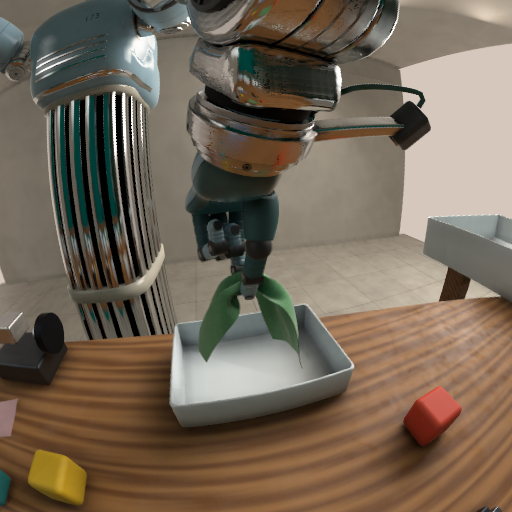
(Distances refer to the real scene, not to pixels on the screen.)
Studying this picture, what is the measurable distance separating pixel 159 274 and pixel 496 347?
2.785 feet

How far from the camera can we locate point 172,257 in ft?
8.716

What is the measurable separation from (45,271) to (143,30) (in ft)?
10.560

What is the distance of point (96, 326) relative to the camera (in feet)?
1.647

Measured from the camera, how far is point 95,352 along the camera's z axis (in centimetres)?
34.3

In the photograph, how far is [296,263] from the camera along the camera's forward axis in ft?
8.290

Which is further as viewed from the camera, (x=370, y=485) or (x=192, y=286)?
(x=192, y=286)

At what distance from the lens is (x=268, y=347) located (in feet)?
1.200

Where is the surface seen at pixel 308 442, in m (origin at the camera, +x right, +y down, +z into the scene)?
(0.059, 0.208, 0.211)

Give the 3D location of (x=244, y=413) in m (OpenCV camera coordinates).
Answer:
(-0.013, 0.181, 0.239)

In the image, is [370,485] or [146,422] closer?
[370,485]

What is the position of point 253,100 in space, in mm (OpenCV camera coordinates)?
(-1, -53, 71)

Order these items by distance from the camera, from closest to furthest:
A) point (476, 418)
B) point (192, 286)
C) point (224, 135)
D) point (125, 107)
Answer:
1. point (224, 135)
2. point (476, 418)
3. point (125, 107)
4. point (192, 286)

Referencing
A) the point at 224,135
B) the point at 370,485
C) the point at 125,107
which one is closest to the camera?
the point at 224,135

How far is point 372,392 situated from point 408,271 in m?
2.394

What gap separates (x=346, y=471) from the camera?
0.552 ft

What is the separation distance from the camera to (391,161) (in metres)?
2.851

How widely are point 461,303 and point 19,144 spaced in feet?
12.537

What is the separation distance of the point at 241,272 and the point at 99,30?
575mm

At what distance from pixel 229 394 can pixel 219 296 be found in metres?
0.172

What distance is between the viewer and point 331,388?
0.846ft

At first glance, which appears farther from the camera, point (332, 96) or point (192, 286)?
point (192, 286)

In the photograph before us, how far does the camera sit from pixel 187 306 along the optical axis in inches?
71.95
